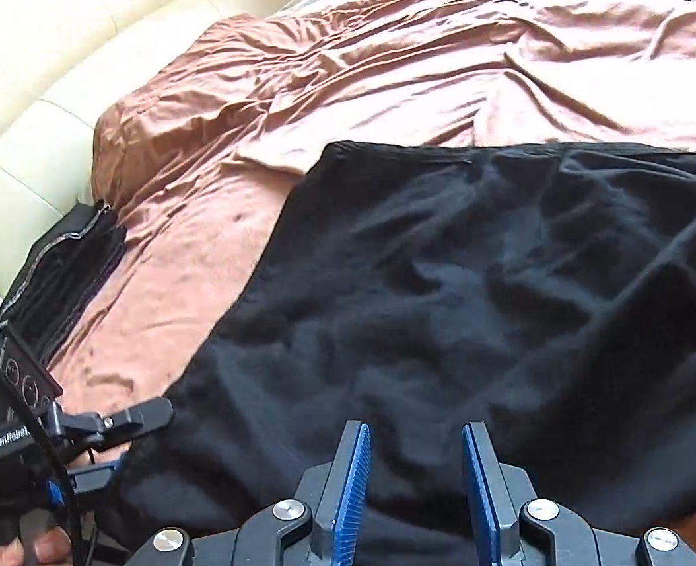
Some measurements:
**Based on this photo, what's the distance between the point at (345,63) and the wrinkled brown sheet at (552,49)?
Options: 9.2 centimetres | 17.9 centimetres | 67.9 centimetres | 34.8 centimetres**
34.8 centimetres

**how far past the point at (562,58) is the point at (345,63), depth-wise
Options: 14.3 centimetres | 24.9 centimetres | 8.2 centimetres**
24.9 centimetres

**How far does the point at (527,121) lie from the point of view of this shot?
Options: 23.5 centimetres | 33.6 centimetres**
33.6 centimetres

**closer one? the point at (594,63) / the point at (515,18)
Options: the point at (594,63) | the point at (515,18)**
the point at (594,63)

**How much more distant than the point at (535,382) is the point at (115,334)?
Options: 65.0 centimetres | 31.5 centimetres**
31.5 centimetres

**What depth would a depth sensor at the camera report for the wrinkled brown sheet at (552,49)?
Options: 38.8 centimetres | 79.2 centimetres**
38.8 centimetres

